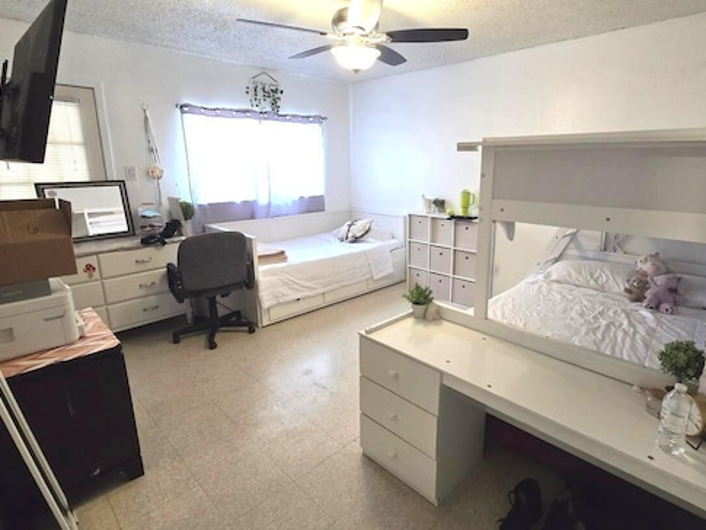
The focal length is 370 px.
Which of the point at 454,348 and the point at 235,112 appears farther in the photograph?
the point at 235,112

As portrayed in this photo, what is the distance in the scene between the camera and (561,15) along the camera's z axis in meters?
2.31

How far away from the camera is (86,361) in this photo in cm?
166

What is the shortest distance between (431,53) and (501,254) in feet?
6.64

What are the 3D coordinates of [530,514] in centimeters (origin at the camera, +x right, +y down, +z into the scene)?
(72, 99, 145)

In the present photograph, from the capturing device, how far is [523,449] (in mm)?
1763

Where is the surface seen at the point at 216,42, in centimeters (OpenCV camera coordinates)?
(-115, -191, 321)

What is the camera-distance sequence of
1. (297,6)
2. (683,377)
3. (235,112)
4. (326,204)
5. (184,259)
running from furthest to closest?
(326,204), (235,112), (184,259), (297,6), (683,377)

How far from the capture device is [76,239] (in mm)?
3193

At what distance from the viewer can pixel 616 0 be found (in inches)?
80.9

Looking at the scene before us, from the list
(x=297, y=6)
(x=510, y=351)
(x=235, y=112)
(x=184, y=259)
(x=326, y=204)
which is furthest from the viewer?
(x=326, y=204)

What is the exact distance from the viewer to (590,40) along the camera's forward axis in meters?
2.67

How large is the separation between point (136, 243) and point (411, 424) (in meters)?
2.69

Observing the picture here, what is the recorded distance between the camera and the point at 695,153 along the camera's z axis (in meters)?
0.95

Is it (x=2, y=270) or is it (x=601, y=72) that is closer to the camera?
(x=2, y=270)

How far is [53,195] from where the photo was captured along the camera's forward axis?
308 centimetres

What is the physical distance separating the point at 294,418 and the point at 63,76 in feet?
10.3

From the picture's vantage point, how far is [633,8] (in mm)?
2134

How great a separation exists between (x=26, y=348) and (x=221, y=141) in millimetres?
2762

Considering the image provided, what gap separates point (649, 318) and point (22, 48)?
318 centimetres

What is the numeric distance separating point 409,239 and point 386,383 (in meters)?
2.52

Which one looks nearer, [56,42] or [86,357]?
[56,42]

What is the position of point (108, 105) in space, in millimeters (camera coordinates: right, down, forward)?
(-2034, -1360, 3295)
